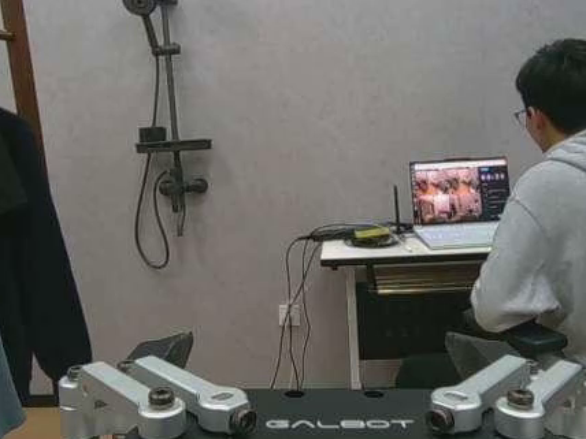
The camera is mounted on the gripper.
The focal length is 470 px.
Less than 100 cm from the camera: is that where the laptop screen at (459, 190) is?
no

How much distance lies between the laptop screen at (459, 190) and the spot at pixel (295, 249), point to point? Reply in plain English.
The distance of the laptop screen at (459, 190) from the spot at pixel (295, 249) is about 66 cm.

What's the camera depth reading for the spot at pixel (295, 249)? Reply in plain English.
The camera depth at the spot at pixel (295, 249) is 190 cm.

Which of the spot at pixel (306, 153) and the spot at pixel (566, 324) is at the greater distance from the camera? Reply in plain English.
In terms of distance to the camera, between the spot at pixel (306, 153) and the spot at pixel (566, 324) the larger belongs to the spot at pixel (306, 153).

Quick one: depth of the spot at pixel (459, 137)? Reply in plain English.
Relative to the camera, the spot at pixel (459, 137) sits at a depth of 179 cm.

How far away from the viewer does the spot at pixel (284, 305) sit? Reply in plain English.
The spot at pixel (284, 305) is at a depth of 193 cm.

